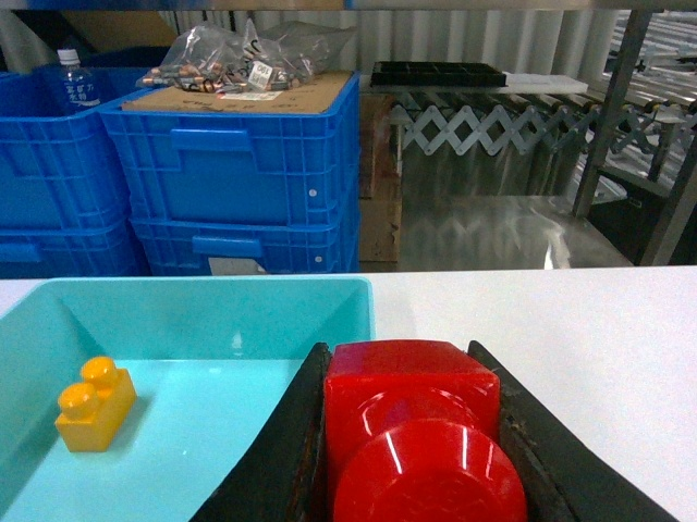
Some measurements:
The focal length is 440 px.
[request] Hey, which is nearer the camera, the metal posts at (614,108) or the red block at (419,430)?
[reply] The red block
[request] quick check: point (34,134) or point (510,432) closer to cam?
[reply] Point (510,432)
[request] Is it more than 37 cm from the camera to point (70,184)?
[reply] Yes
